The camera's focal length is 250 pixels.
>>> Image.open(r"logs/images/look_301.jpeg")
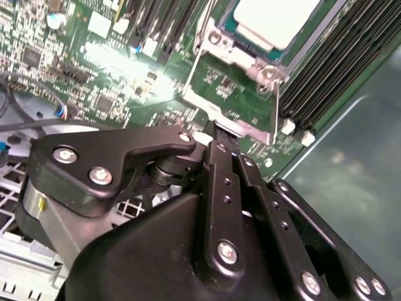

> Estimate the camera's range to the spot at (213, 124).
Approximately 0.147 m.
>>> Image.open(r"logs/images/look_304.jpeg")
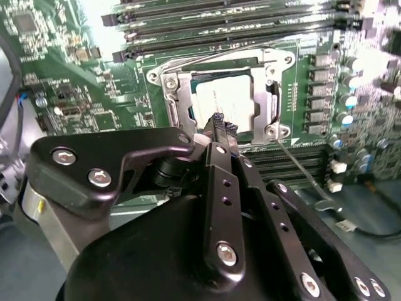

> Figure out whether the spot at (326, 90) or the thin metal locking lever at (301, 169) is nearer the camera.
The spot at (326, 90).
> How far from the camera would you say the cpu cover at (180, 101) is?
Approximately 0.178 m.
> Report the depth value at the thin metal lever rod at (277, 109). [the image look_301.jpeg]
Approximately 0.189 m.
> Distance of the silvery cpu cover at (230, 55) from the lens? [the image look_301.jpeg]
Approximately 0.172 m.
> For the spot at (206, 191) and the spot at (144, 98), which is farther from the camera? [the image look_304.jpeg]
The spot at (144, 98).
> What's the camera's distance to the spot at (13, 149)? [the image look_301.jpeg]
Approximately 0.220 m.
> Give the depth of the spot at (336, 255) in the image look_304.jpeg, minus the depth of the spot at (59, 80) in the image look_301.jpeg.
-0.100 m.
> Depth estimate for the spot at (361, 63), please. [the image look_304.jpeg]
Approximately 0.163 m.
